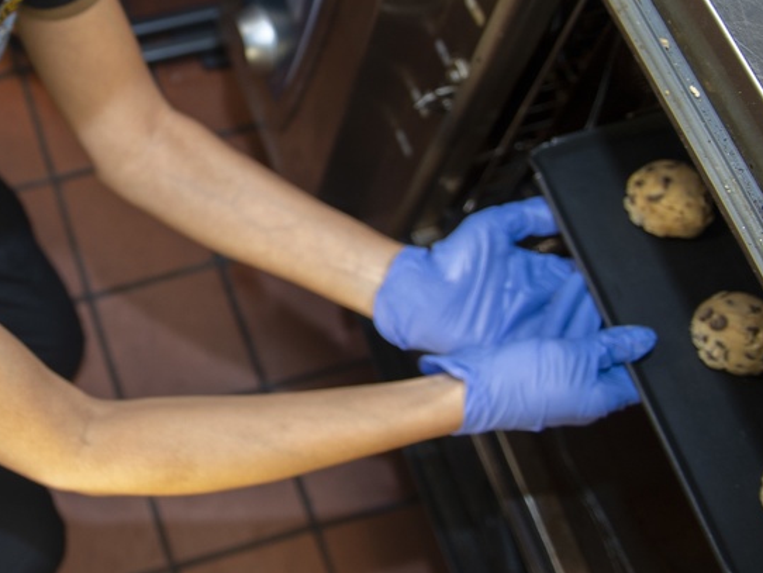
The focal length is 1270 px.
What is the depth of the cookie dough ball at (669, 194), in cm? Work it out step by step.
Edges: (623, 204), (713, 204)
Real size ≈ 8.2 cm
Apparent size = 713 - 623 = 90 px
Distance from the camera = focal length · real size / apparent size = 1270 · 8.2 / 90 = 115.7 cm
